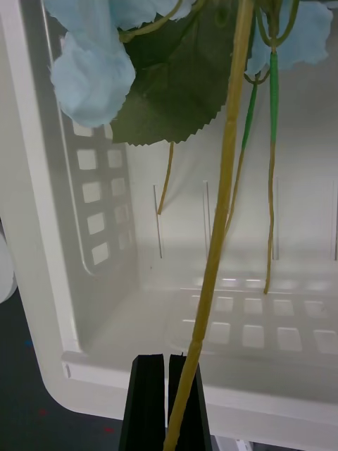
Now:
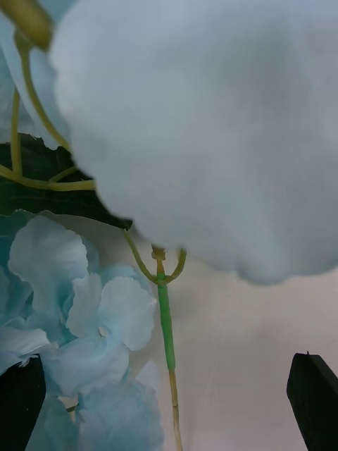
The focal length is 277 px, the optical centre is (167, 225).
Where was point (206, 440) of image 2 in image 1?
out of view
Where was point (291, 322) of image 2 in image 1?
out of view
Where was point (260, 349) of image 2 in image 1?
out of view
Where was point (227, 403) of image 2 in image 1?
out of view
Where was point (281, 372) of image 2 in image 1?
out of view
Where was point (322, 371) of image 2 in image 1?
out of view
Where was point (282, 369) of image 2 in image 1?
out of view
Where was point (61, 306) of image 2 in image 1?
out of view
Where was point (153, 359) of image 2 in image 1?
out of view
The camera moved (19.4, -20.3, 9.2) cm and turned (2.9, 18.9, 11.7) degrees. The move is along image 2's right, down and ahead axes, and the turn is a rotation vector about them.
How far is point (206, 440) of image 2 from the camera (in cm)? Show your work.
Match in image 1: out of view, so can't triangulate
Depth ≈ 18.3 cm
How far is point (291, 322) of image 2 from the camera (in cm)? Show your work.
Match in image 1: out of view, so can't triangulate
Depth ≈ 16.9 cm
